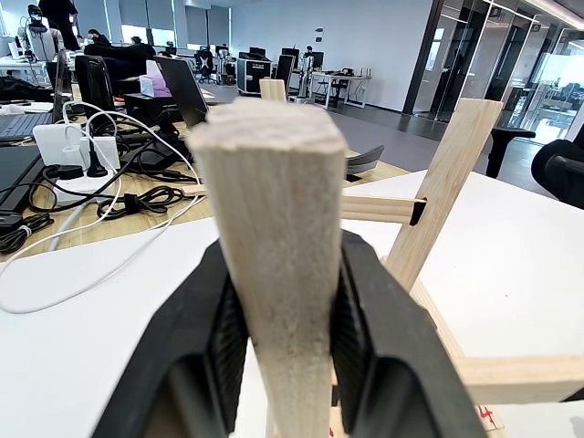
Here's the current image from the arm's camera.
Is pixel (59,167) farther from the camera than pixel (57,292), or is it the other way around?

pixel (59,167)

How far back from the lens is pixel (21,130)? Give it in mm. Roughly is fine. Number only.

681

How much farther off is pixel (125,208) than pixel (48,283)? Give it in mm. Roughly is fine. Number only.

144

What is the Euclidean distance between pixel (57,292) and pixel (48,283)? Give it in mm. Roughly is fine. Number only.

21

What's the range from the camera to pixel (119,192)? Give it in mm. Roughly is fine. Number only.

450

